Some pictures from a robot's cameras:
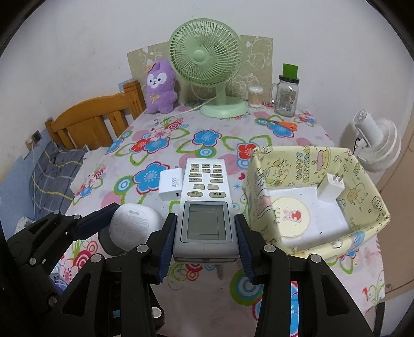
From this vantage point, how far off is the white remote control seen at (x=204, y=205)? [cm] 12.5 centimetres
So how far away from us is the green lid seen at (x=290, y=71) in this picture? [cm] 36.4 centimetres
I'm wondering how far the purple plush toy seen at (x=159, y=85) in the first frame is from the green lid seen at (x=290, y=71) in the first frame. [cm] 45.6 centimetres
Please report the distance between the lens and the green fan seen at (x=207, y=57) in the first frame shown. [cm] 31.9 centimetres
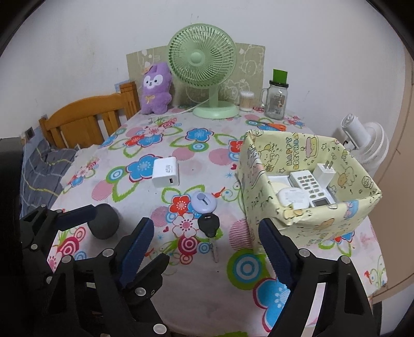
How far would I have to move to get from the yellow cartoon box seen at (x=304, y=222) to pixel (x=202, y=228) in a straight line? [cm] 13.8 centimetres
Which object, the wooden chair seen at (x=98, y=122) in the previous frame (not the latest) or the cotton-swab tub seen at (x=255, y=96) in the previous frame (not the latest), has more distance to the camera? the wooden chair
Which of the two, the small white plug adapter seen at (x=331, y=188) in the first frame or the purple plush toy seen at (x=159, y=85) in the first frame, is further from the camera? the purple plush toy
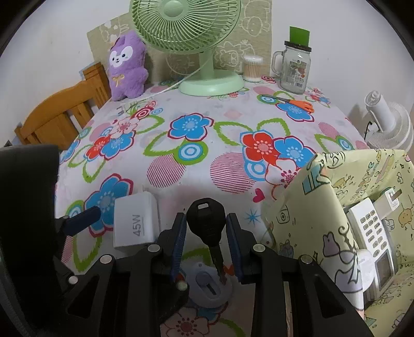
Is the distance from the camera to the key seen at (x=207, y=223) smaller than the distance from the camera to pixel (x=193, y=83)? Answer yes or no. yes
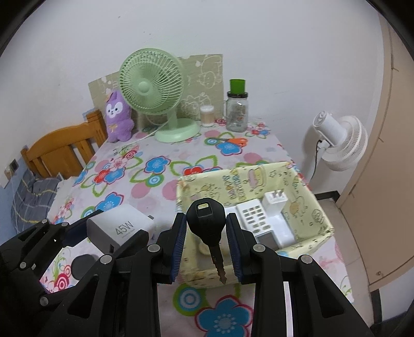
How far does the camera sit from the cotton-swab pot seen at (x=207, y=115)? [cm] 56.9 centimetres
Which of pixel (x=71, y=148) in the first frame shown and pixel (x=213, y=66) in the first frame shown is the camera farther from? pixel (x=71, y=148) in the first frame shown
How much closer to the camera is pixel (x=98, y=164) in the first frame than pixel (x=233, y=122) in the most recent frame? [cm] 13.1 centimetres
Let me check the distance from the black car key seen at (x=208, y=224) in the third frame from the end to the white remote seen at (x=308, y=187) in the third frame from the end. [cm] 17.7 centimetres
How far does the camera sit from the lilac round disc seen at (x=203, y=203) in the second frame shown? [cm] 24.4 centimetres
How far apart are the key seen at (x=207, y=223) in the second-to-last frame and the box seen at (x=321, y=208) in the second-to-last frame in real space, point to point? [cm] 8.1 centimetres
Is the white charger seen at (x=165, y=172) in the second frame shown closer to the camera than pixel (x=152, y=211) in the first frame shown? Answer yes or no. no
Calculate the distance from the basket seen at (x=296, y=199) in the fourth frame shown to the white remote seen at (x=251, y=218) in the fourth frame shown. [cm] 8.2 centimetres
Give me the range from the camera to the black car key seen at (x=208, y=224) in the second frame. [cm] 21.9 centimetres
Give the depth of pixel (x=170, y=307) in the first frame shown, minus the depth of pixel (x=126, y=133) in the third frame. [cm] -11.5 centimetres
